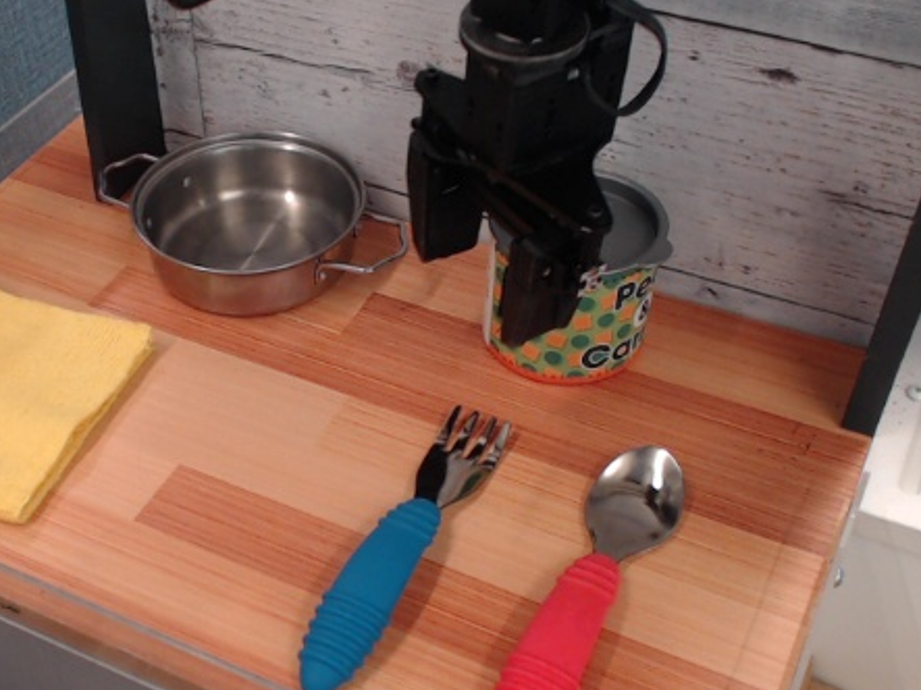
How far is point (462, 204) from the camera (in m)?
0.473
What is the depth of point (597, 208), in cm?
40.0
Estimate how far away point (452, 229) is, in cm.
47.9
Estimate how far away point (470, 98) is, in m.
0.413
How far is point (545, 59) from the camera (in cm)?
38.0
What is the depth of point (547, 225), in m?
0.411
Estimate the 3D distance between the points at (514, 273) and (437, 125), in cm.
6.6
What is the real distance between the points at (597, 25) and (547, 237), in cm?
6.7
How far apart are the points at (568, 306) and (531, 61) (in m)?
0.097
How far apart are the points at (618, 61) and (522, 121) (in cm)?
3.8
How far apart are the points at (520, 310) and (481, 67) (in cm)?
8.2
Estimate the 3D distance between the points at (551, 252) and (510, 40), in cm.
6.8
